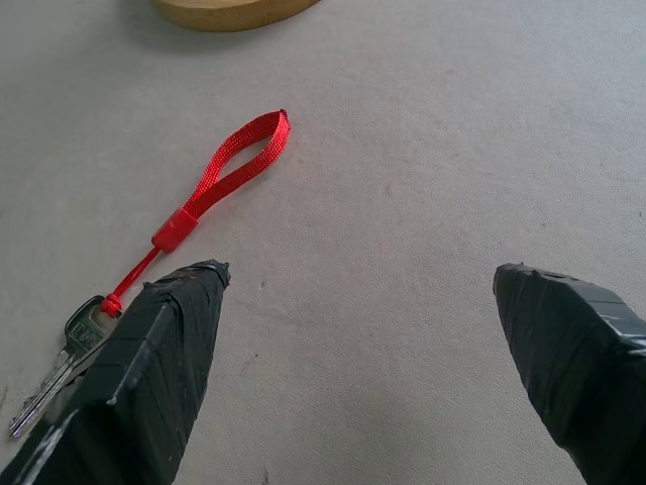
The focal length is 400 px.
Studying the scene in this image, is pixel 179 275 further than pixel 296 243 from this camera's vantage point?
No

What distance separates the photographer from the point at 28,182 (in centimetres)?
18.6

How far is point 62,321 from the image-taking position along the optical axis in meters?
0.151

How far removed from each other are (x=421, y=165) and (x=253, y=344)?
9.3cm

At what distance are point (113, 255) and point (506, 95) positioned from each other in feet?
0.581

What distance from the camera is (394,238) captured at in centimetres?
14.5

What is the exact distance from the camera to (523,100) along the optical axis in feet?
0.543

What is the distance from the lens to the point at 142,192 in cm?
17.3

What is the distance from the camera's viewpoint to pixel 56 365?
0.462ft

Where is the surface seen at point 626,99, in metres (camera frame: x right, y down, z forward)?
(0.125, -0.058, 0.159)

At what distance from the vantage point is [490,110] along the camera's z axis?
0.165 meters

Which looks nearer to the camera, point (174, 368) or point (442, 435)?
point (174, 368)

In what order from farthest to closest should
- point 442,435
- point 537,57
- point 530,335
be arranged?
point 537,57 > point 442,435 > point 530,335

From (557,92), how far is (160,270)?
0.581 feet

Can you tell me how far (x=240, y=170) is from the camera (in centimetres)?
15.1

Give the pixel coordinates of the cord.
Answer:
(217, 177)

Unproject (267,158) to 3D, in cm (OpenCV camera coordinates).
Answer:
(-1.9, -3.2, 15.3)

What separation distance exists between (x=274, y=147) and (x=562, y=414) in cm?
12.3
